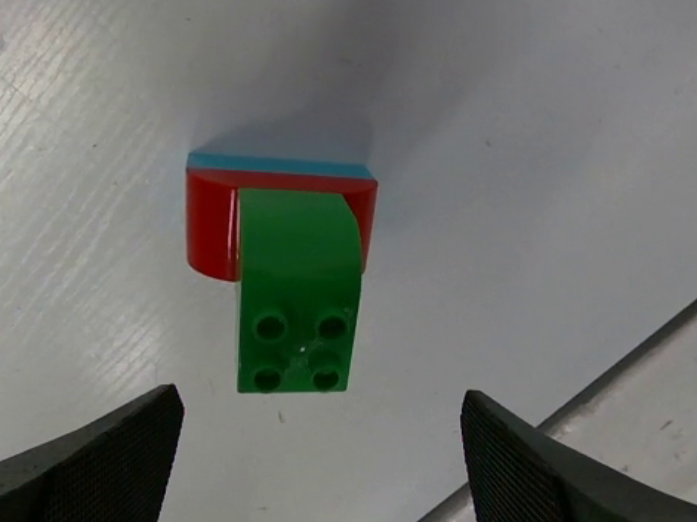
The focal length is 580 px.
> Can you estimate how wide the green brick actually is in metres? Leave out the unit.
0.031
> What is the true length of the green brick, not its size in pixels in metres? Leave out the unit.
0.056
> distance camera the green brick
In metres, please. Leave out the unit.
0.148
